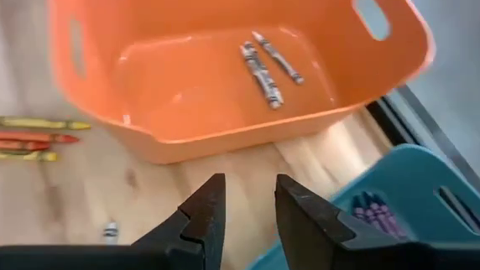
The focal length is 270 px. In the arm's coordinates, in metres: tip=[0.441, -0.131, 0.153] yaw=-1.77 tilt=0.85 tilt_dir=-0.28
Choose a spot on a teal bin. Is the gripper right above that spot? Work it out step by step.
Teal bin: at (445, 215)
Where the gripper would land: (226, 243)
Error right in the image ≈ 0.185 m
Error up in the image ≈ 0.020 m
Image right, in the arm's axes = (cos(yaw), sin(yaw)) = (cos(-1.77), sin(-1.77)) = (-0.198, -0.980)
Image up, in the arm's axes = (-sin(yaw), cos(yaw)) = (0.980, -0.198)
Move = error right × image right + error up × image up = 0.185 × (-0.198, -0.980) + 0.020 × (0.980, -0.198) = (-0.017, -0.185) m
Goal = tip + move = (0.441, -0.131) + (-0.017, -0.185) = (0.424, -0.316) m
Length of the move = √((-0.017)² + (-0.185)²) = 0.186 m
Lined up (within 0.02 m)? 0.186 ≥ 0.02, so no
